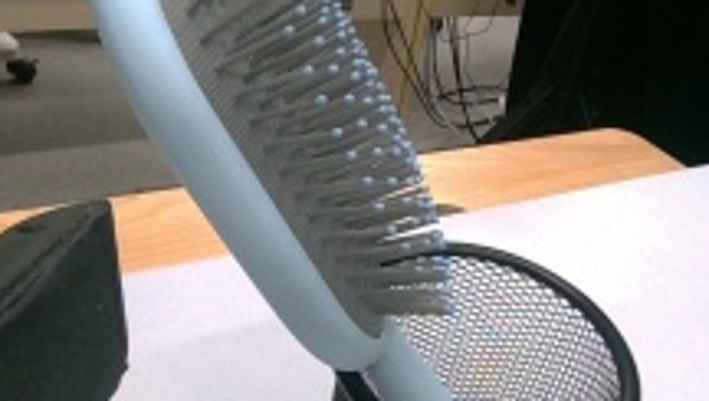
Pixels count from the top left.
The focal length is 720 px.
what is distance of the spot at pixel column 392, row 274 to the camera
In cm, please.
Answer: roughly 15.7 cm
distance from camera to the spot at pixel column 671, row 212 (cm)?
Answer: roughly 47.1 cm
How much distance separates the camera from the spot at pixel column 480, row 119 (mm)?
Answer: roughly 1861 mm
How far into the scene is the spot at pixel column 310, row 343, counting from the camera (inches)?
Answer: roughly 6.1 in
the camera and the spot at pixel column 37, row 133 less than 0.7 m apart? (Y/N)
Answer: N
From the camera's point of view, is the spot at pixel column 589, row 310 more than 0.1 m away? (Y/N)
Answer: Y
